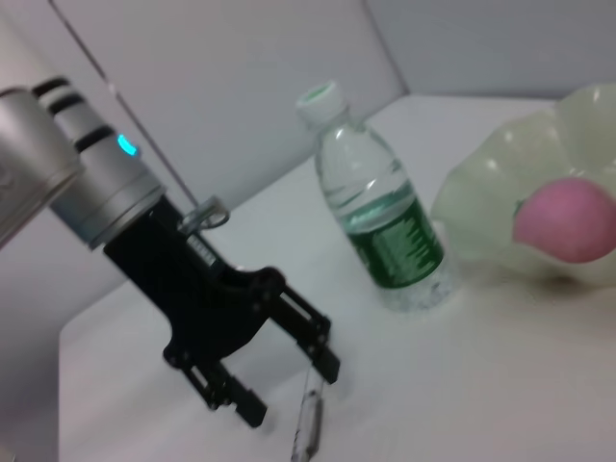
To grasp the green label located at x=400, y=252, what opening width is needed? A rough figure will do.
Answer: ~2 inches
How wide should I open the fingers to get around the bottle located at x=371, y=197? A rough figure will do.
Answer: ~2 inches
When you look at this photo, can you tell me which of the two, the green label located at x=400, y=252 or the pale green wavy-edged fruit plate located at x=565, y=140, is positioned farther away from the camera that took it?
Answer: The pale green wavy-edged fruit plate
